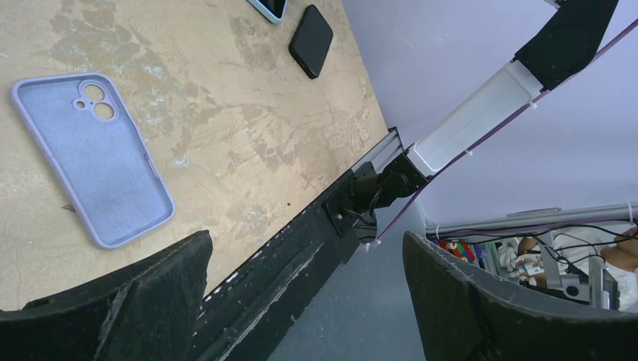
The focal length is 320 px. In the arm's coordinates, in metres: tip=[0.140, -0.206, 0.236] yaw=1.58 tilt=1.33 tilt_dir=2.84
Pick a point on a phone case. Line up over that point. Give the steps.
Phone case: at (92, 146)
Spot straight below the gripper: (112, 263)
Gap right in the picture ≈ -0.037 m
Gap up in the picture ≈ 0.098 m
Picture right, in the arm's axes = (cos(yaw), sin(yaw)) = (cos(1.58), sin(1.58)) = (-0.009, 1.000)
Picture up, in the arm's axes = (-sin(yaw), cos(yaw)) = (-1.000, -0.009)
Move = gap right × picture right + gap up × picture up = -0.037 × (-0.009, 1.000) + 0.098 × (-1.000, -0.009) = (-0.098, -0.038) m
Goal = tip + move = (0.140, -0.206) + (-0.098, -0.038) = (0.042, -0.244) m
Length of the move = √((-0.098)² + (-0.038)²) = 0.105 m
Lined up before moving (within 0.02 m)? 0.105 ≥ 0.02, so no
